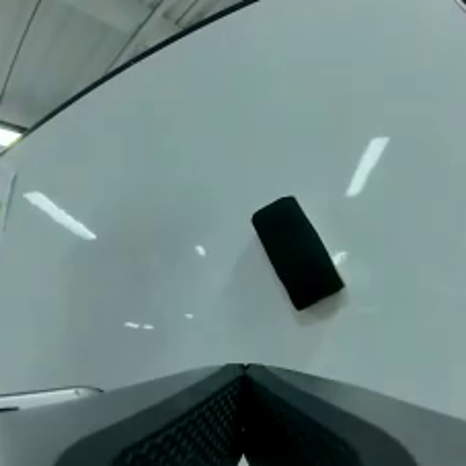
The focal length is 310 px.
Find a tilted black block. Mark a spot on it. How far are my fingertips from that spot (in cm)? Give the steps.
Where the fingertips would meet: pixel (233, 369), depth ≈ 10.7 cm
Tilted black block: pixel (298, 251), depth ≈ 29.4 cm
Forward = object depth - fingertip depth = 29.4 - 10.7 = 18.7 cm
Right of the fingertips ≈ 5.1 cm
Down from the fingertips ≈ -2.6 cm
Straight-line distance = sqrt(forward^2 + right^2 + down^2) = sqrt(18.7^2 + 5.1^2 + (-2.6)^2) = 19.6 cm
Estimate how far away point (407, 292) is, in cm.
26.5
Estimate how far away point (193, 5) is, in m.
1.522
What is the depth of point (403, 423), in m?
0.066
